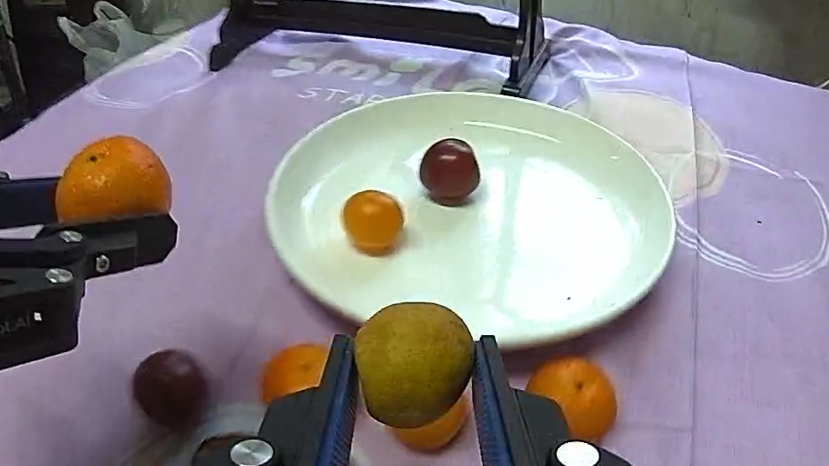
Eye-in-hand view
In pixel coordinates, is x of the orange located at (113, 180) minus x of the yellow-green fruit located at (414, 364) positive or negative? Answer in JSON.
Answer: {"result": "negative"}
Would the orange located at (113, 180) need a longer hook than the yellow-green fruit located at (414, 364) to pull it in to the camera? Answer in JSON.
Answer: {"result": "yes"}
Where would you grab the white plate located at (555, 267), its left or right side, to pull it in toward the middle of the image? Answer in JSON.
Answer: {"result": "left"}
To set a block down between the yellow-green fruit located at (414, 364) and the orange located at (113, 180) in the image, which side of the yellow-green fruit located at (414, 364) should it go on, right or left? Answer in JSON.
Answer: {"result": "left"}
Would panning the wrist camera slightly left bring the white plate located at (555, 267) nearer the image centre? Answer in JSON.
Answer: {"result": "no"}
